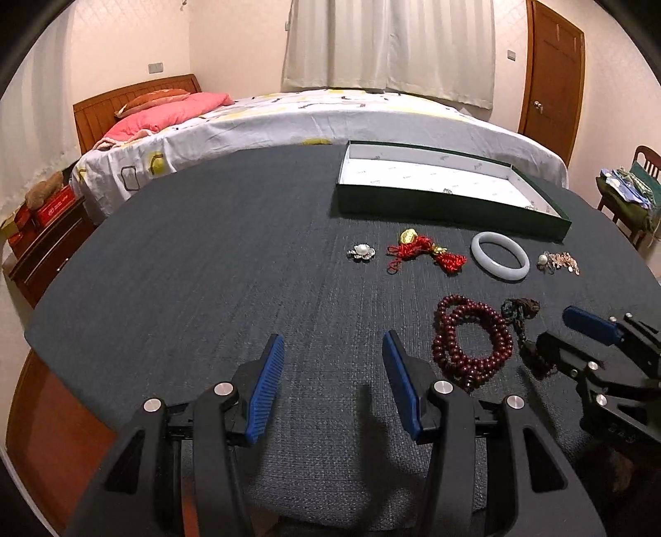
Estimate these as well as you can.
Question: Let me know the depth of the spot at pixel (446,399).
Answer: about 6.8 cm

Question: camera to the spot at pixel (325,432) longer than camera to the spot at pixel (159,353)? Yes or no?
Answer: no

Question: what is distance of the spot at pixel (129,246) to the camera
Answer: about 25.4 cm

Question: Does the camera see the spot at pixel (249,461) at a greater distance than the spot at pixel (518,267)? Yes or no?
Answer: no

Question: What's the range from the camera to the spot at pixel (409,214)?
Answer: about 26.7 cm

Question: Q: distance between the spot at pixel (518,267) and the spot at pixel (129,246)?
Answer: about 46.7 cm

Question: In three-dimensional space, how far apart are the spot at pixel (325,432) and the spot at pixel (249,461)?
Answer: about 4.6 cm

